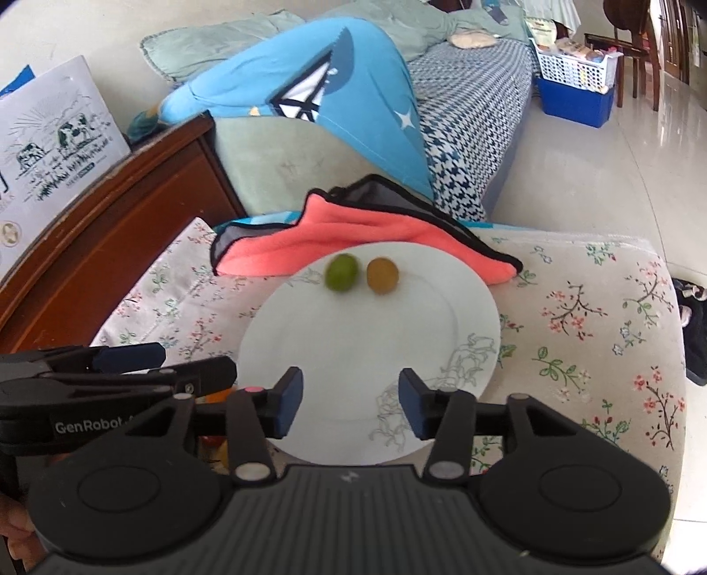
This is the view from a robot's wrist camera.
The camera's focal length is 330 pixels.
Now determine: the surface at column 96, row 315 or the green fruit at column 341, row 272, which is farther from the camera? the surface at column 96, row 315
Need depth of the coral towel at column 363, row 235 from the camera. (Unit: centimeters) 31.7 centimeters
How long would a straight line from the brownish-yellow fruit at column 382, row 275 to the white plate at column 354, row 345 be, in centimeters? 6.1 centimeters
What depth does the camera see the brownish-yellow fruit at column 382, row 275 at, in centimeters? 26.6 centimeters
how far behind the surface at column 436, row 396, depth-wise, is the white plate at column 354, row 345, in centimeters? 15.4 centimeters
